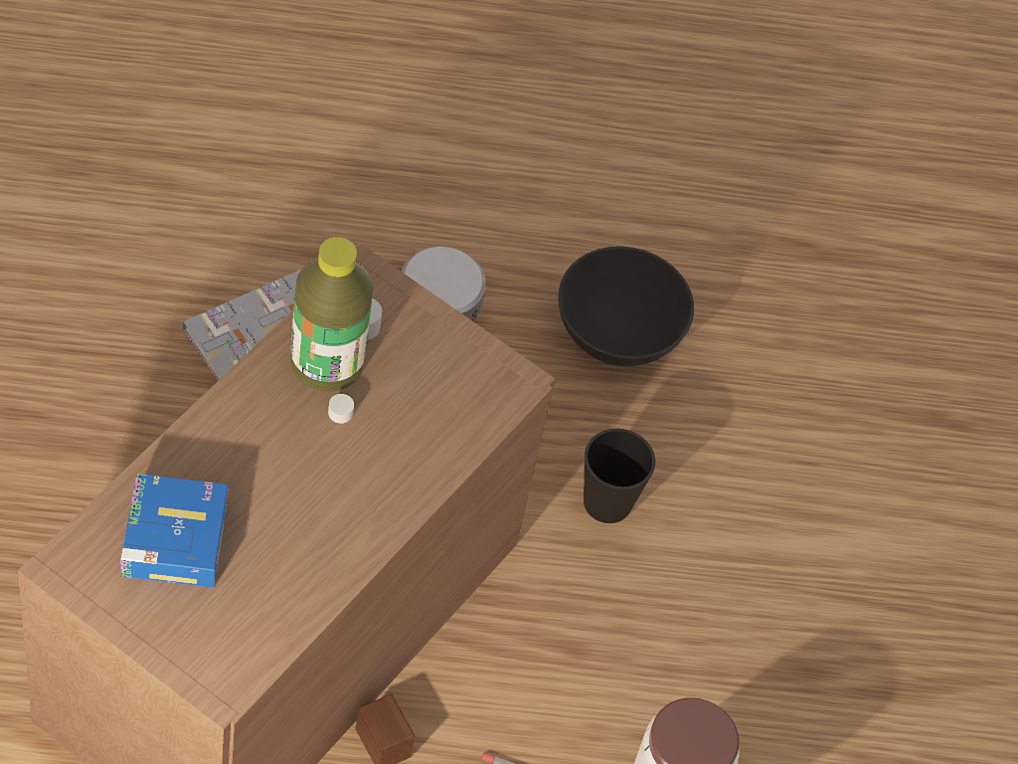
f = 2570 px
The distance of the block near (385, 731) from the cap near (341, 408) is about 0.30 m.
From the look of it, the block near (385, 731) is 2.24 m from the camera.
The cap near (341, 408) lies at roughly 2.14 m from the camera.
The z-distance from the camera to the bottle near (331, 317) is 2.07 m.
The distance from the camera to the point at (385, 653) is 2.24 m.
Comparing the point at (900, 630) and the box near (174, 530), the more distant object is the point at (900, 630).
A string stretched from the box near (174, 530) to the point at (288, 754) would measure 0.25 m.
The point at (281, 582) lies at roughly 2.06 m from the camera.
